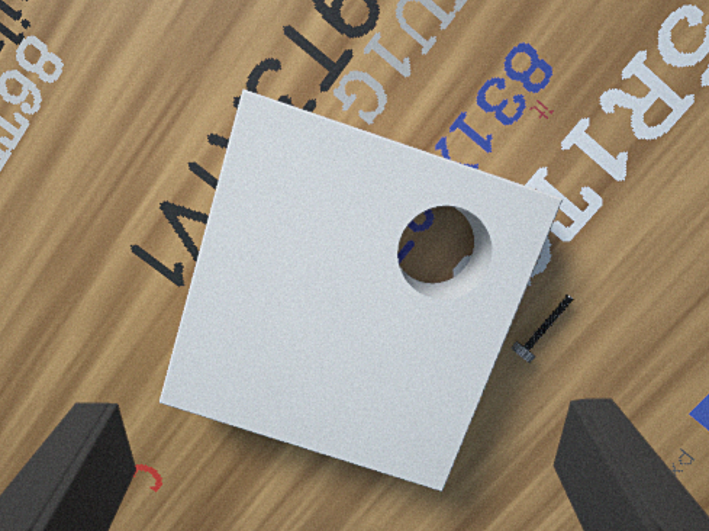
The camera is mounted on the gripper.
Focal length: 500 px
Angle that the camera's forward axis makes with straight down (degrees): 9
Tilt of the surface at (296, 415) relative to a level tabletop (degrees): 0
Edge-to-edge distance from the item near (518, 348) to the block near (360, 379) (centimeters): 1
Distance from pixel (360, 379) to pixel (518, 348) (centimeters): 5
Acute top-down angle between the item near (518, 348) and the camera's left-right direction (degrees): 53
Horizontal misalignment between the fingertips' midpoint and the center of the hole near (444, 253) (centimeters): 4
